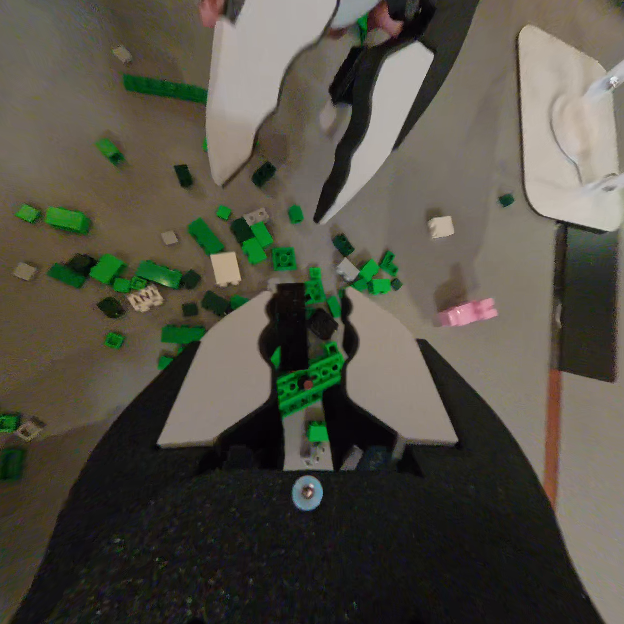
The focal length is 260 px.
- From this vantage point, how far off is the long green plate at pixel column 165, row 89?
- 17.4 cm
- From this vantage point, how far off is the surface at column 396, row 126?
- 13.5 cm
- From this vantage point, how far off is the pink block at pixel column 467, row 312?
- 22.4 cm
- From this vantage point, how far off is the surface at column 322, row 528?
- 4.5 cm
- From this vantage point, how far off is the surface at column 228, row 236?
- 18.4 cm
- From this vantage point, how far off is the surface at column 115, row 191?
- 16.4 cm
